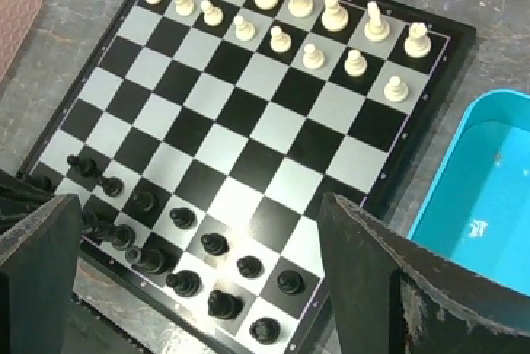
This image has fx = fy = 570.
The chessboard near column 248, row 91 vs. the black pawn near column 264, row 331: which is closer to the gripper fingertips?
Answer: The black pawn
Answer up or down. In the frame, which way is the blue tray near column 517, row 210 from the chessboard near column 248, row 91?
Answer: Down
Looking at the picture, would you say the blue tray near column 517, row 210 is left or right of the black pawn?
Answer: Right
